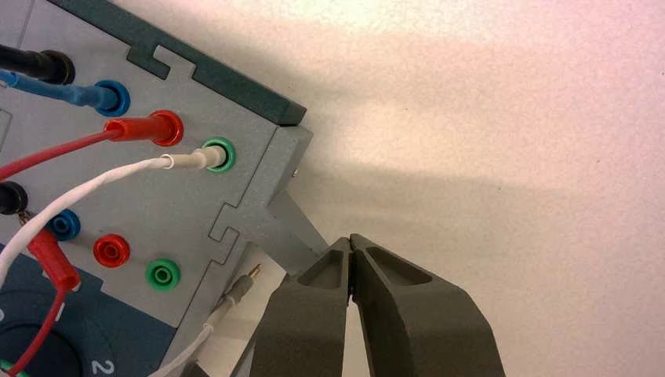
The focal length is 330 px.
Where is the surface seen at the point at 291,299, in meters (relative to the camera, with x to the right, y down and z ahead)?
(-0.009, 0.027, 0.080)

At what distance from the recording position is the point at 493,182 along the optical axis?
0.697 ft

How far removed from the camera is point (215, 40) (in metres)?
0.20

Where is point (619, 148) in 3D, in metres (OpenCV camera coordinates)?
(0.180, -0.024, 0.206)

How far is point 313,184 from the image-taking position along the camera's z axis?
8.56 inches

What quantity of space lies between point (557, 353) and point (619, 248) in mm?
84

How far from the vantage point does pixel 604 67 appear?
0.647 feet

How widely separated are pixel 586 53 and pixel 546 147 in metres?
0.06

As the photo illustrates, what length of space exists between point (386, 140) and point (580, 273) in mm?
159

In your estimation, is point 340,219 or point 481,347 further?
point 340,219

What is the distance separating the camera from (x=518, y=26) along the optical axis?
195 millimetres

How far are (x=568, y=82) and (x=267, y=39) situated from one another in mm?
185

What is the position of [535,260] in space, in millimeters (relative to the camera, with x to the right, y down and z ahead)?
(136, 49, 221)

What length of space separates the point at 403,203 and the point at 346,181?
40 mm

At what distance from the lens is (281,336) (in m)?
0.07

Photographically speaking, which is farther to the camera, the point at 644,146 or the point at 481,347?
the point at 644,146

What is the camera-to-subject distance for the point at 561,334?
22.9 centimetres

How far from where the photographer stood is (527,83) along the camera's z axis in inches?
7.90

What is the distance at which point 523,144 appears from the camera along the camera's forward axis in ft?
0.68

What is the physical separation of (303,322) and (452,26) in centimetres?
19.2
